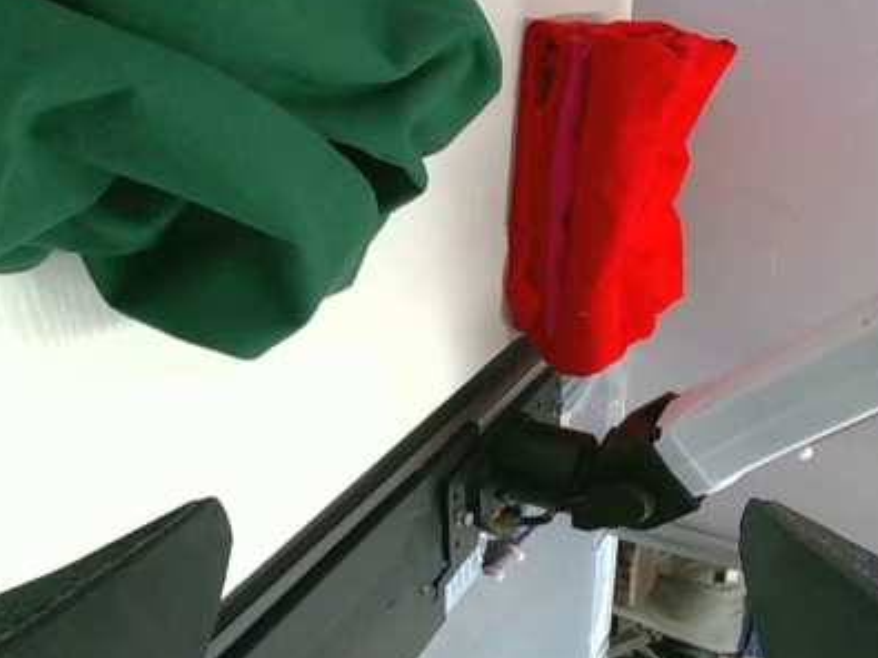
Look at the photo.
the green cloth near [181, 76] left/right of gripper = left
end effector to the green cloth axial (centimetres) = 11.0
